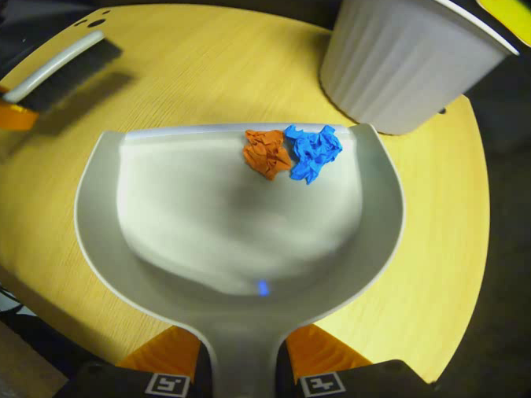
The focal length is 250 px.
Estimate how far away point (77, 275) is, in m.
0.23
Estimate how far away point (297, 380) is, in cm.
6.8
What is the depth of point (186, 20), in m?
0.42
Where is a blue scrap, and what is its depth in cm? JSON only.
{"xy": [315, 148], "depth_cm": 17.7}
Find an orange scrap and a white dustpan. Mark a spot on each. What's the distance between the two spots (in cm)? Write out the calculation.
Orange scrap: at (267, 156), depth ~ 17.9 cm
White dustpan: at (235, 252), depth ~ 16.3 cm
Difference across the image ~ 7.9 cm
Depth difference = 17.9 - 16.3 = 1.6 cm
Total distance = sqrt(difference across the image**2 + depth difference**2) = sqrt(7.9**2 + 1.6**2) = 8.1 cm
